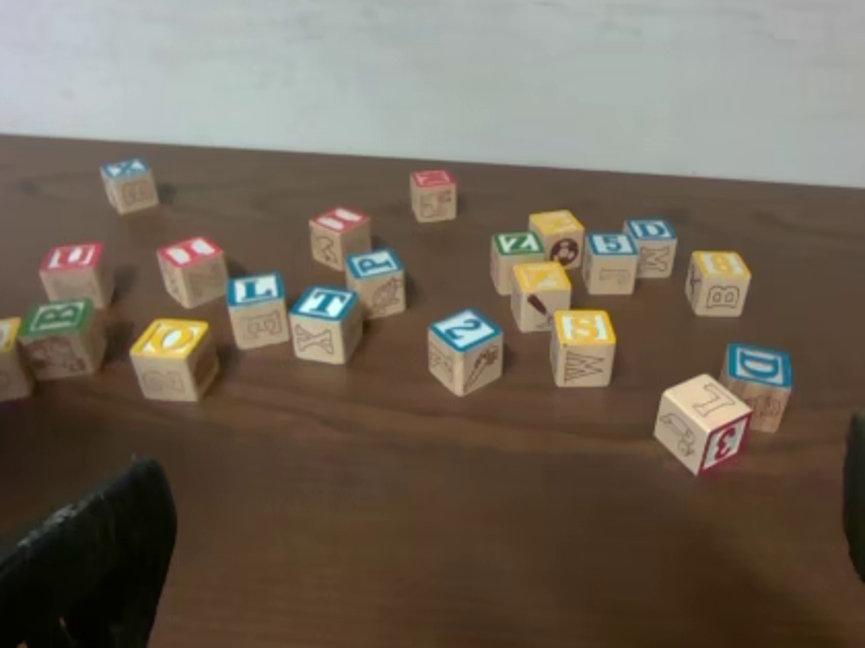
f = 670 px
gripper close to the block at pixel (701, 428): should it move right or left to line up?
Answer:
Right.
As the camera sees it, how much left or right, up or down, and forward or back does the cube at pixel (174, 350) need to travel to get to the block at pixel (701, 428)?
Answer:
25cm right; 3cm down; 3cm back.
